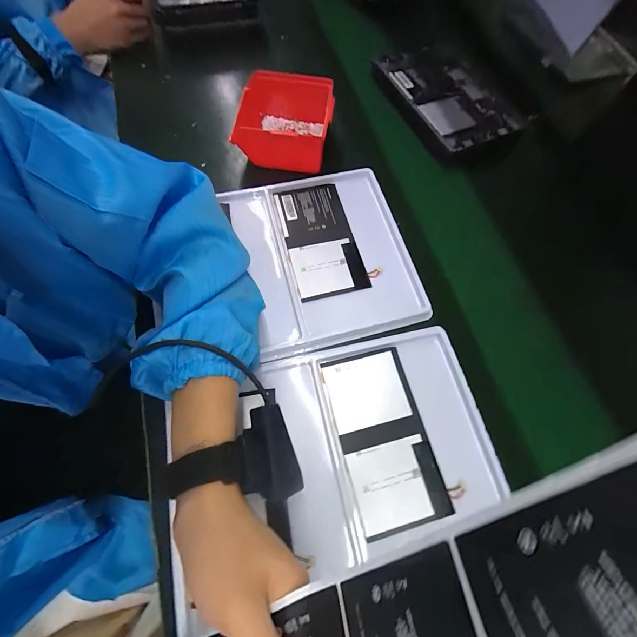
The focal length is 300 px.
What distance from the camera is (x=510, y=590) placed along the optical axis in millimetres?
99

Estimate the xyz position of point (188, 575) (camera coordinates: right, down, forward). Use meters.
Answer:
(-0.075, 0.149, 0.175)

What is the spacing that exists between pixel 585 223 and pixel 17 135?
76.3 cm

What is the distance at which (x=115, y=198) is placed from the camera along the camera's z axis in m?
0.222

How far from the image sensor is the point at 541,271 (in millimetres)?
646

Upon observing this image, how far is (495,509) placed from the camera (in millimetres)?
112

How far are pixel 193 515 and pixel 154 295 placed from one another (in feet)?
0.714

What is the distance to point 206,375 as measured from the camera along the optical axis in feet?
0.792

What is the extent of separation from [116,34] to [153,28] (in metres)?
0.111

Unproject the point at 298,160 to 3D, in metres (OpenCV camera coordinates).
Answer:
(-0.028, -0.228, 0.436)

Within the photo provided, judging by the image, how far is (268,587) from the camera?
0.584ft

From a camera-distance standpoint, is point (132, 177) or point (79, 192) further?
point (132, 177)

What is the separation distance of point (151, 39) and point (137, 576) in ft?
2.757

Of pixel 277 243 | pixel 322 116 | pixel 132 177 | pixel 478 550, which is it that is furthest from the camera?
pixel 322 116

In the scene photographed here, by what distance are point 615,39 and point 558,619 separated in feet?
4.033

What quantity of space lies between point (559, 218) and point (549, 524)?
64.2 cm

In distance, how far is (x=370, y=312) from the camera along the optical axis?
1.215 ft

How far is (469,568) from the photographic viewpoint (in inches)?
4.47

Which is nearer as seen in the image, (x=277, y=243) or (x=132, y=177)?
(x=132, y=177)

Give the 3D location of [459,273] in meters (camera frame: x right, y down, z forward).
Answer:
(0.336, -0.108, 0.720)

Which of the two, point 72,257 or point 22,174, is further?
point 72,257

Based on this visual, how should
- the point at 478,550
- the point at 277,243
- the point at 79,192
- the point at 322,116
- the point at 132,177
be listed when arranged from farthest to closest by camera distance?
the point at 322,116
the point at 277,243
the point at 132,177
the point at 79,192
the point at 478,550

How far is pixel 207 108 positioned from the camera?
55.1 centimetres
